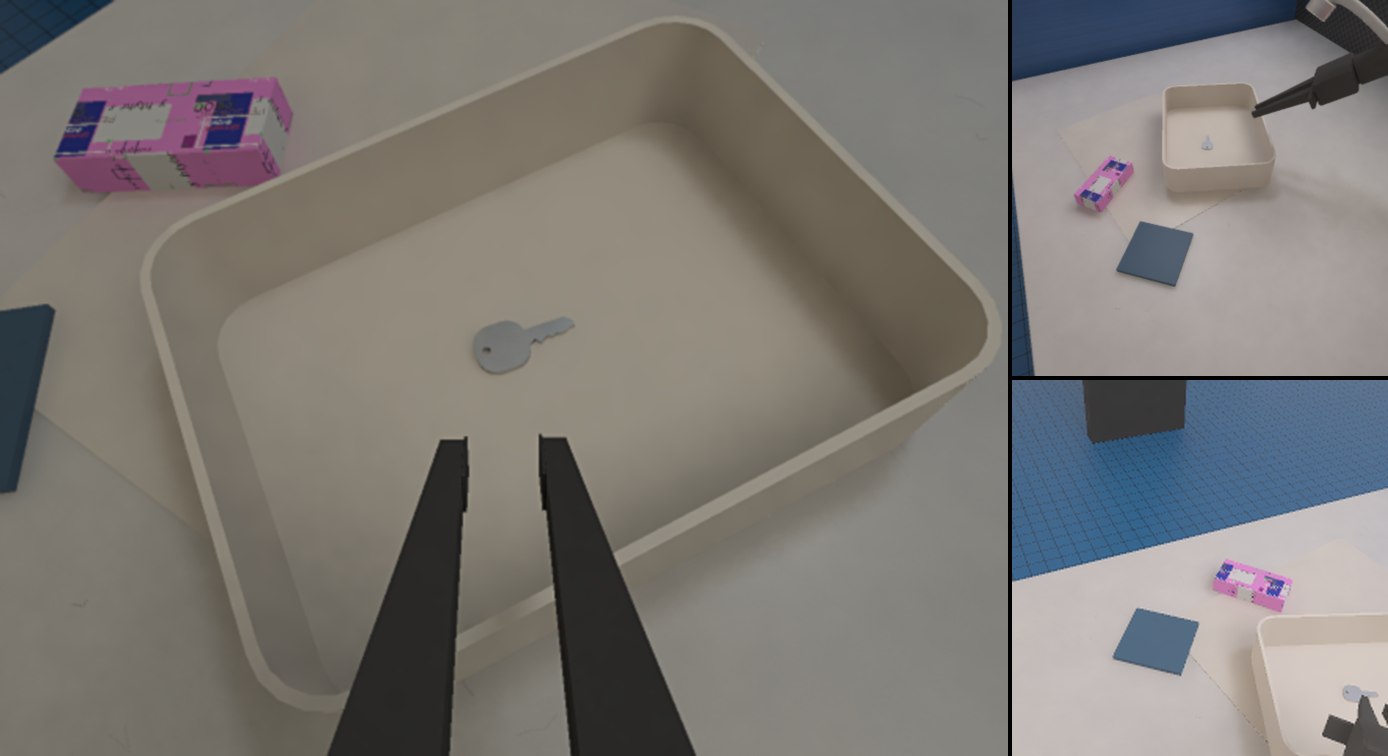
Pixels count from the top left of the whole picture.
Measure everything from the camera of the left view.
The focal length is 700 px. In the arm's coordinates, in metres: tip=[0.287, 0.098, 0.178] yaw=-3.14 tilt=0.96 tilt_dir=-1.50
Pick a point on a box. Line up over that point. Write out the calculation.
Box: pixel (177, 135)
Spot straight below the gripper: (528, 545)
Offset right in the image ~ -0.172 m
Offset up in the image ~ 0.209 m
Image right, in the arm's axes = (cos(yaw), sin(yaw)) = (cos(-3.14), sin(-3.14)) = (-1.000, -0.002)
Image up, in the arm's axes = (-sin(yaw), cos(yaw)) = (0.002, -1.000)
Move = offset right * image right + offset up * image up = -0.172 * (-1.000, -0.002) + 0.209 * (0.002, -1.000) = (0.172, -0.209) m
New position = tip + move = (0.287, 0.098) + (0.172, -0.209) = (0.459, -0.111) m
Distance to move = sqrt(0.172**2 + (-0.209)**2) = 0.271 m
Lined up before moving (within 0.02 m)? 0.271 >= 0.02, so no
